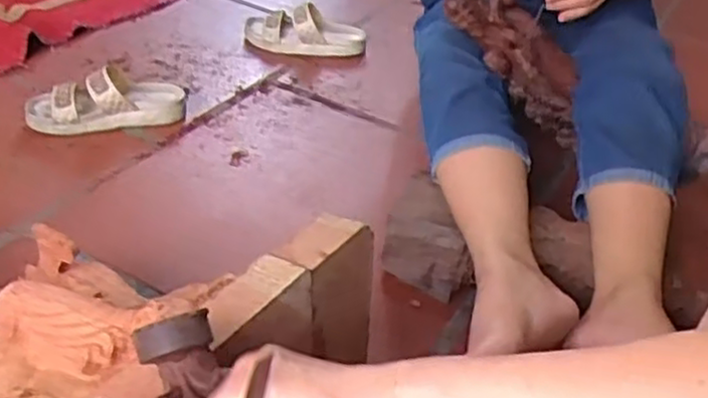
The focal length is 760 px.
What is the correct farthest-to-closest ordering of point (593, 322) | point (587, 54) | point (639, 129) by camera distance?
point (587, 54)
point (639, 129)
point (593, 322)

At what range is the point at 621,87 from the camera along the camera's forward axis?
0.916m

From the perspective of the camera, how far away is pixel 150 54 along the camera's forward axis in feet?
4.397

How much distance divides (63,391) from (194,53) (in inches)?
35.66

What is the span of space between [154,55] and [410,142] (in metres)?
0.491

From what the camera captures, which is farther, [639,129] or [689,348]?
[639,129]

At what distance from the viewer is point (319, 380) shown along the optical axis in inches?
14.44

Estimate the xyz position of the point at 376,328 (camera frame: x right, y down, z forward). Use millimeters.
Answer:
(25, 144, 842)

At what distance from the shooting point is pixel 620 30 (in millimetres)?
977

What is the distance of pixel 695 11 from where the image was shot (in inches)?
66.64

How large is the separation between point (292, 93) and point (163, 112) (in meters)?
0.236

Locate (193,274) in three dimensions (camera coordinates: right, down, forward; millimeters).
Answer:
(-188, 89, 890)

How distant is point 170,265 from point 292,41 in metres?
0.608

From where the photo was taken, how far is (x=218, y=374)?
0.460 metres

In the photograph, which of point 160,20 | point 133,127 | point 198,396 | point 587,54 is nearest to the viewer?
point 198,396

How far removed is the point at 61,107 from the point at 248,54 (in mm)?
391

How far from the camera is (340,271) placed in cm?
64.7

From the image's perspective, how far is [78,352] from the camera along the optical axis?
0.566 metres

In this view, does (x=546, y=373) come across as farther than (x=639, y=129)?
No

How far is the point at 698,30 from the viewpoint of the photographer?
1663 millimetres

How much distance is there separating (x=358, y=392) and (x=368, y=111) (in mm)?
930

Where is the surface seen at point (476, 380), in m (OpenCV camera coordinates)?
(0.057, 0.084, 0.352)

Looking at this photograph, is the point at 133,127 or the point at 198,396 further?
the point at 133,127
